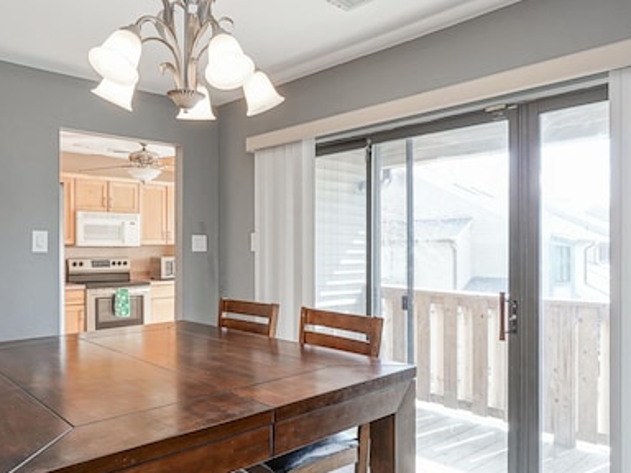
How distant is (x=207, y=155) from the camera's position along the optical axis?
3928 mm

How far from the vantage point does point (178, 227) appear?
148 inches

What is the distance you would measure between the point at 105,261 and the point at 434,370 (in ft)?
14.0

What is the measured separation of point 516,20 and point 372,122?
838mm

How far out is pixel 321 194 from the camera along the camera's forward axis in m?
3.35

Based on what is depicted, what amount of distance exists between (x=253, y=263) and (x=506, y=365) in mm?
1832

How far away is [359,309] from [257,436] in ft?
6.71

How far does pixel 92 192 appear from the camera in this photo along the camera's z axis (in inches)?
230

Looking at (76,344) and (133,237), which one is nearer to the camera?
(76,344)

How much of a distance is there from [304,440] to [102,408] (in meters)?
0.50

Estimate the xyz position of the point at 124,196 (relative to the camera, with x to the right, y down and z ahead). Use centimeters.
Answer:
(-221, -46, 611)

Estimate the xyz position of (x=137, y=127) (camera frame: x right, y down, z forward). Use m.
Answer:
(-1.20, -0.74, 3.58)

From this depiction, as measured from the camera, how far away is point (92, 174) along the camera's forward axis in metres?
6.04

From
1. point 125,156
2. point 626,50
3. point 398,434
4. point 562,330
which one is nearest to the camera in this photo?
point 398,434

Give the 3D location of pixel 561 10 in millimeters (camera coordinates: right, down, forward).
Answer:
(994, -914, 2164)

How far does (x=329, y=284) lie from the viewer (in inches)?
129

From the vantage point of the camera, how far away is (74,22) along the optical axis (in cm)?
256

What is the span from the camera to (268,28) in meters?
2.67

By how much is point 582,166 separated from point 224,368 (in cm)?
168

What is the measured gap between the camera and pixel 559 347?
234 centimetres

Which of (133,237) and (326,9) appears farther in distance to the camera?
(133,237)

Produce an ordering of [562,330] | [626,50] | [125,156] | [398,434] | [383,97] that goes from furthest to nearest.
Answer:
[125,156]
[383,97]
[562,330]
[626,50]
[398,434]

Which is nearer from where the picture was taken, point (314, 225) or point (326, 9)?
point (326, 9)
